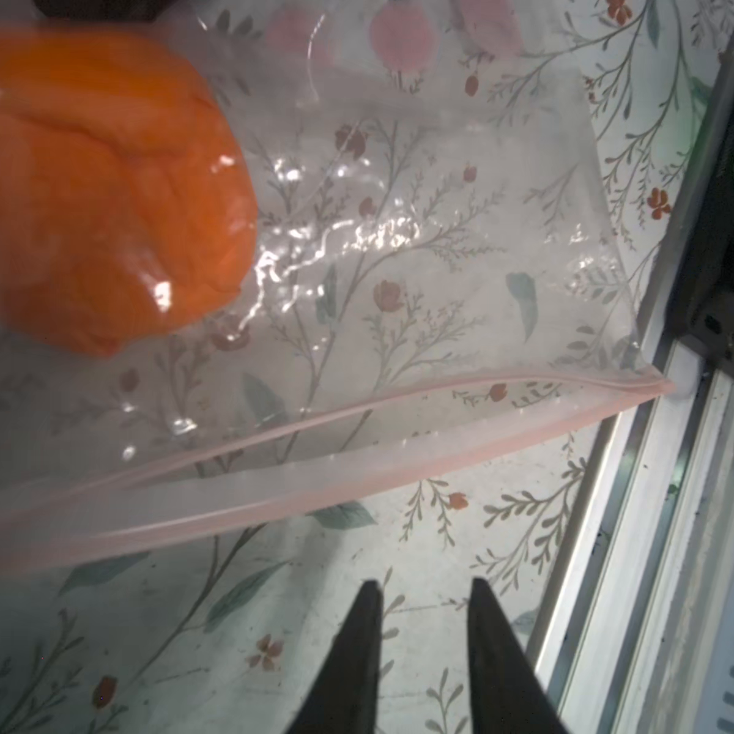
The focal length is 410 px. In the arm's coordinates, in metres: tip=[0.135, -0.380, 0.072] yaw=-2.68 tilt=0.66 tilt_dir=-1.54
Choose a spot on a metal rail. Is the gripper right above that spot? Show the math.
Metal rail: pixel (629, 508)
Going straight down, the gripper lands at: (374, 534)
Offset right in the image ≈ 0.117 m
Offset up in the image ≈ 0.001 m
Image right, in the arm's axes = (cos(yaw), sin(yaw)) = (cos(-2.68), sin(-2.68)) = (-0.895, -0.445)
Image up, in the arm's axes = (-sin(yaw), cos(yaw)) = (0.445, -0.895)
Move = offset right × image right + offset up × image up = 0.117 × (-0.895, -0.445) + 0.001 × (0.445, -0.895) = (-0.104, -0.053) m
Goal = tip + move = (0.135, -0.380) + (-0.104, -0.053) = (0.031, -0.433) m
Distance to move = √((-0.104)² + (-0.053)²) = 0.117 m
Lined up (within 0.02 m)? 0.117 ≥ 0.02, so no
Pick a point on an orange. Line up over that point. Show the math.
Orange: pixel (75, 190)
Going straight down, the gripper lands at: (374, 534)
Offset right in the image ≈ -0.073 m
Offset up in the image ≈ 0.081 m
Image right, in the arm's axes = (cos(yaw), sin(yaw)) = (cos(-2.68), sin(-2.68)) = (-0.895, -0.445)
Image up, in the arm's axes = (-sin(yaw), cos(yaw)) = (0.445, -0.895)
Move = offset right × image right + offset up × image up = -0.073 × (-0.895, -0.445) + 0.081 × (0.445, -0.895) = (0.101, -0.040) m
Goal = tip + move = (0.135, -0.380) + (0.101, -0.040) = (0.236, -0.420) m
Distance to move = √(0.101² + (-0.040)²) = 0.109 m
Lined up before the move (within 0.02 m)? 0.109 ≥ 0.02, so no
